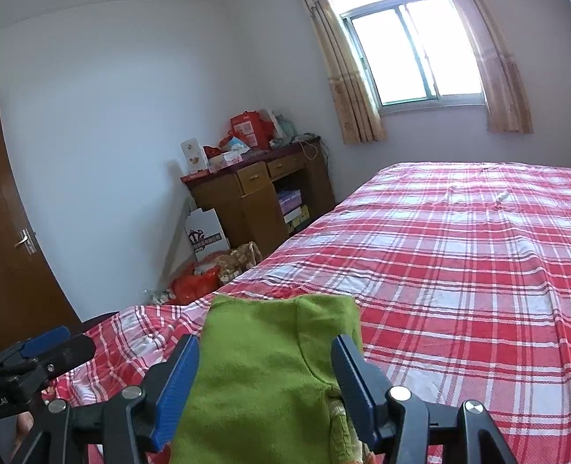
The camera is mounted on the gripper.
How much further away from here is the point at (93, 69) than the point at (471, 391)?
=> 3.7 feet
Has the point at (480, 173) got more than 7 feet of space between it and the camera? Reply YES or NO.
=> NO
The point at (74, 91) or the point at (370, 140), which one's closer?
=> the point at (74, 91)
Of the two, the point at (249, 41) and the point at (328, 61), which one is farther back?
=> the point at (249, 41)
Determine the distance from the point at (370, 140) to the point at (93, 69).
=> 7.3 feet
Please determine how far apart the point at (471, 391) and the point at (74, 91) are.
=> 7.4 feet
